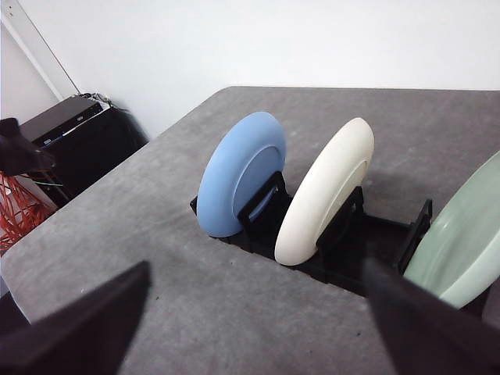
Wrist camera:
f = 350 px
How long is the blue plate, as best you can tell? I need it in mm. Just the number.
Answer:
183
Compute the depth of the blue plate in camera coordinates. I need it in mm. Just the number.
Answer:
459
